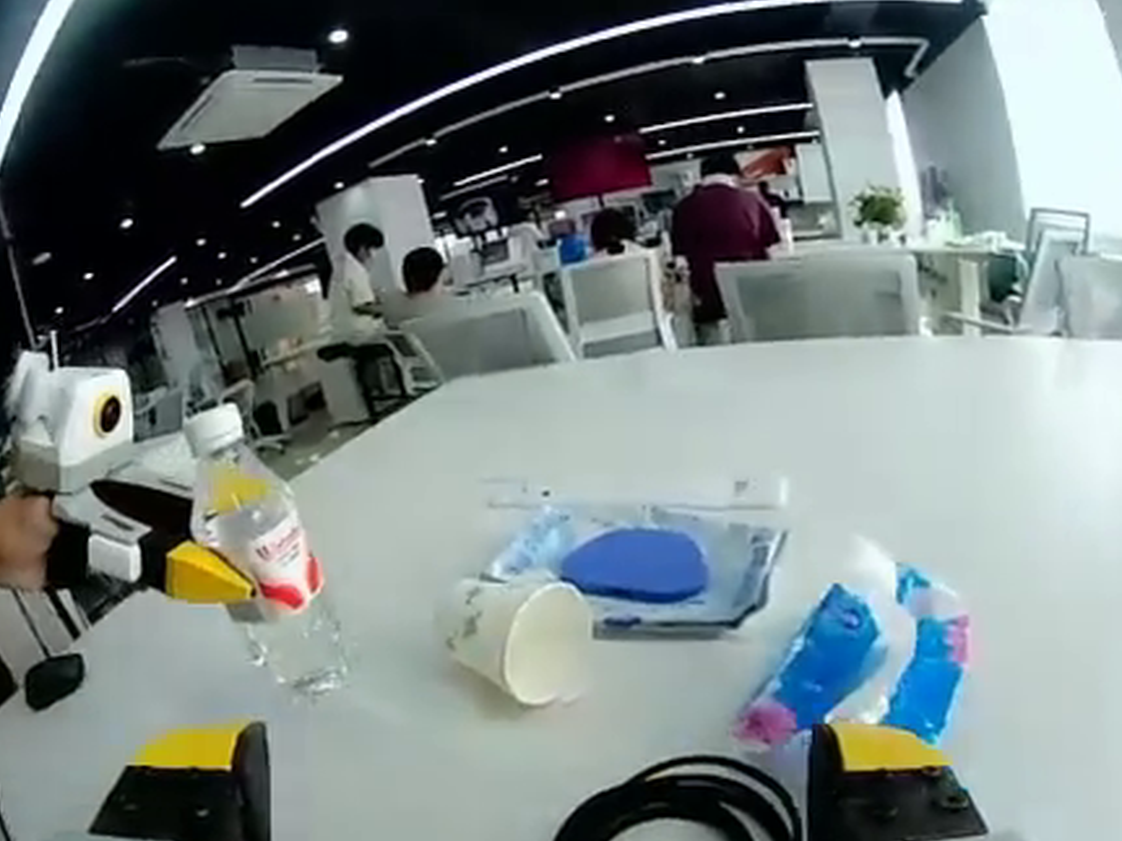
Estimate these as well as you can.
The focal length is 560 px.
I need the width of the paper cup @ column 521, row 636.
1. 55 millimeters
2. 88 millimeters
2.
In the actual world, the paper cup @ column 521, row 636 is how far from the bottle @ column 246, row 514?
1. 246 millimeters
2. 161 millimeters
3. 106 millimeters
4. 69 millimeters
2.
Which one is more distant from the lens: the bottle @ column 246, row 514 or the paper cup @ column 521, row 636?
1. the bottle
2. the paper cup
2.
